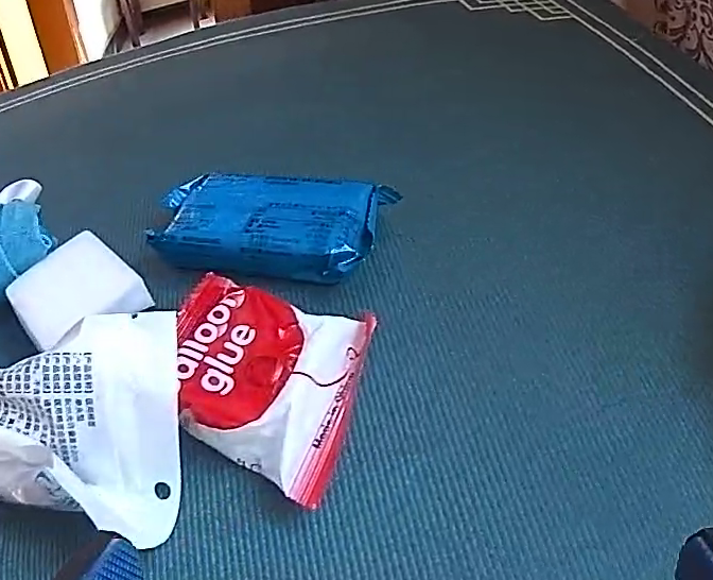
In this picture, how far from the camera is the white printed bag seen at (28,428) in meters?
0.178 meters
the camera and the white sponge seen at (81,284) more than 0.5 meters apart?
nope
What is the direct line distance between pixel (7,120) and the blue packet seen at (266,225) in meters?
0.289 meters
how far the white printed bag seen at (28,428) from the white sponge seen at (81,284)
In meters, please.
0.066 meters
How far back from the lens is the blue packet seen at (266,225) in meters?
0.248 meters
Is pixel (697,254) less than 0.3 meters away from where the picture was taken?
yep
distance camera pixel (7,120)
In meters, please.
0.411 meters
